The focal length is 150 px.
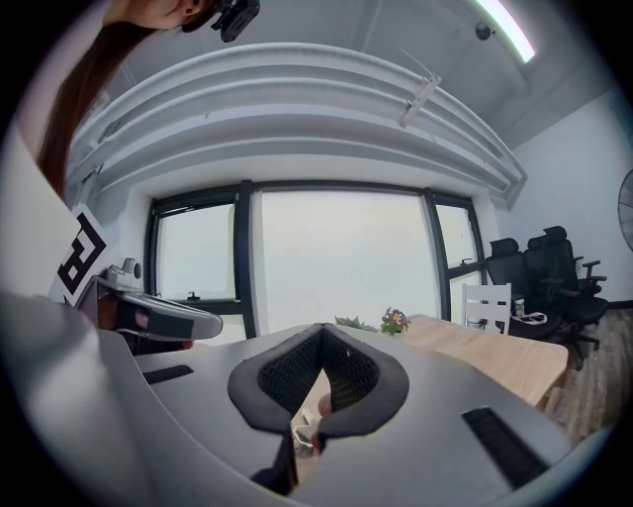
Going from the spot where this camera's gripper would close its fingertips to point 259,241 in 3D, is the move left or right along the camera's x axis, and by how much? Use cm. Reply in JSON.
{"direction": "left", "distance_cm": 44.7}

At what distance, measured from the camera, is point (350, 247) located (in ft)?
3.78

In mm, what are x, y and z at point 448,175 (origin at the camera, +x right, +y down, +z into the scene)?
(1175, -704, 1042)

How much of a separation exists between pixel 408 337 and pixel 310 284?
713 mm

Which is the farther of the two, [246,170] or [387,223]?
[387,223]

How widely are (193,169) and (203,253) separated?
59.2 centimetres

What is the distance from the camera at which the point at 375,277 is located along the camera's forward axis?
45.24 inches

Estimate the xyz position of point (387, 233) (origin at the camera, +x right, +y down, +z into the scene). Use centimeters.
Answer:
(56.5, -16.0, 121.8)

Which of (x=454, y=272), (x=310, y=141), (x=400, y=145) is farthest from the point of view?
(x=454, y=272)

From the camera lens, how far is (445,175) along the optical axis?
1.03 meters

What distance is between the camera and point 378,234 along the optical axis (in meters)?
1.21

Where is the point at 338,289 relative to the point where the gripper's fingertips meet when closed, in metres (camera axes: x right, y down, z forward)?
(0.136, 0.232, 0.988)

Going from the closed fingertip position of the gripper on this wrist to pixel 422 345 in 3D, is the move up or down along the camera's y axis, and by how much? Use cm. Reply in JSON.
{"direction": "down", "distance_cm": 31.5}

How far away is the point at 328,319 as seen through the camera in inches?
41.51

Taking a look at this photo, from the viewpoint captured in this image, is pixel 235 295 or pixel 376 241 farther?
pixel 376 241

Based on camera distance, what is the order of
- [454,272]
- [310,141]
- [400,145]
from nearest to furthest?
1. [310,141]
2. [400,145]
3. [454,272]

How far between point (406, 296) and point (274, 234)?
1207 mm

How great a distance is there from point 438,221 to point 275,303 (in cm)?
164.5

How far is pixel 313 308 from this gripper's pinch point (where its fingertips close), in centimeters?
101.2

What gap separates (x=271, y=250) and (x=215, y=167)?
693 mm

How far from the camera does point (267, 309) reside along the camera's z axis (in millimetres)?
1002

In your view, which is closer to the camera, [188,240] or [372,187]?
[188,240]

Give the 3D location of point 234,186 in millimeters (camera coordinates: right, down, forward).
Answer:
(-667, -501, 1000)

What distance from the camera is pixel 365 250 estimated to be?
1.17 m

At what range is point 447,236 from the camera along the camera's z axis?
131.1 centimetres

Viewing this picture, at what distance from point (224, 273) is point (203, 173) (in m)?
0.72

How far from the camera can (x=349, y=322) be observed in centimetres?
50.6
